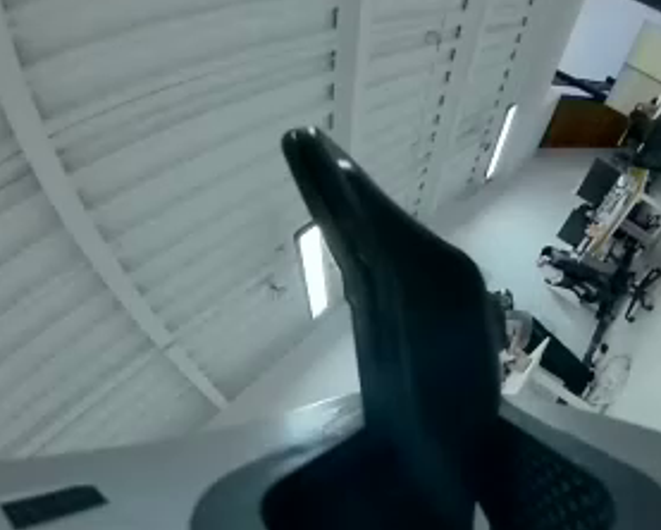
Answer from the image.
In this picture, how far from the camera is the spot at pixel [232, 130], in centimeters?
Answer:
240.1 cm
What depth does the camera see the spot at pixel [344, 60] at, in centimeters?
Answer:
244.2 cm
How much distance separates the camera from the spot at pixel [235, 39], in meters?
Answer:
1.946 m
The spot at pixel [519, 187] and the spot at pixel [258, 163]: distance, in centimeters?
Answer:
557.0 cm
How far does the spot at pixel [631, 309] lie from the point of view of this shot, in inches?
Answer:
127.9 in
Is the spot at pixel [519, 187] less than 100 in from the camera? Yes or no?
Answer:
no
